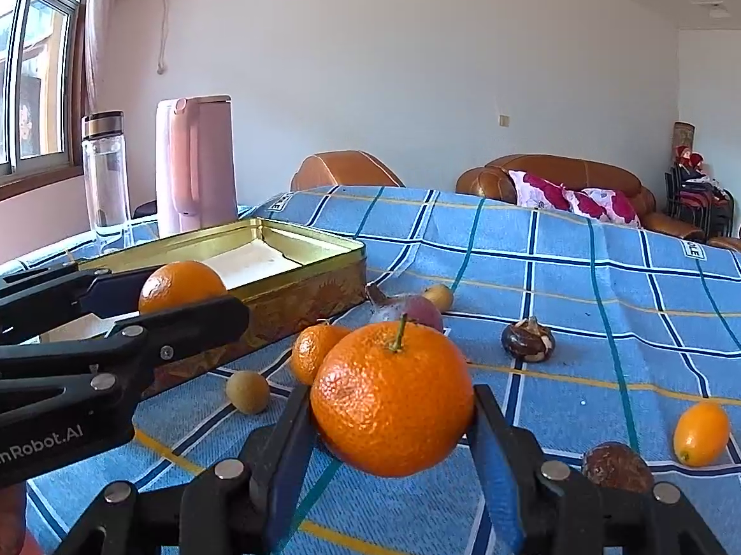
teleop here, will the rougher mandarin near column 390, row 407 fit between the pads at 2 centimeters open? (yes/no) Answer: No.
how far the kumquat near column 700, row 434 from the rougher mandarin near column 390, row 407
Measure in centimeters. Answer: The distance is about 18.4 centimeters.
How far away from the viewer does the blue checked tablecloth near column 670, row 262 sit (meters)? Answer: Depth: 0.396 meters.
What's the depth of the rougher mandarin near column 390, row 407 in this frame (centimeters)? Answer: It's about 9.1 centimeters away.
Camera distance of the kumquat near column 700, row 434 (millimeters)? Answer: Approximately 151 millimeters.
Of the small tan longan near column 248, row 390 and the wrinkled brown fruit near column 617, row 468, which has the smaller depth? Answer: The wrinkled brown fruit is closest.
